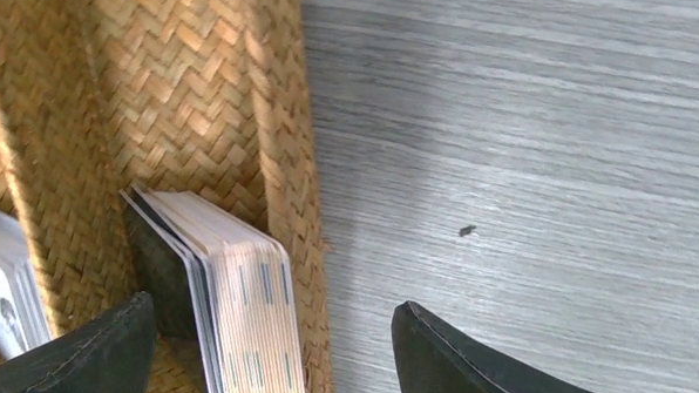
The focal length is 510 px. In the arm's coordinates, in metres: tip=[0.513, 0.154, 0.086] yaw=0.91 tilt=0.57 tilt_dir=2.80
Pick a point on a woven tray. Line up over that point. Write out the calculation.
Woven tray: pixel (15, 87)
Going straight down, the gripper lands at: (277, 294)
Error right in the picture ≈ -0.087 m
Error up in the picture ≈ 0.060 m
Picture right, in the arm's axes = (cos(yaw), sin(yaw)) = (cos(0.91), sin(0.91)) = (0.614, 0.790)
Picture up, in the arm's axes = (-sin(yaw), cos(yaw)) = (-0.790, 0.614)
Move = error right × picture right + error up × picture up = -0.087 × (0.614, 0.790) + 0.060 × (-0.790, 0.614) = (-0.101, -0.032) m
New position = tip + move = (0.513, 0.154) + (-0.101, -0.032) = (0.412, 0.122) m
Length of the move = √((-0.101)² + (-0.032)²) = 0.106 m
Lined up to begin with (within 0.02 m)? 0.106 ≥ 0.02, so no
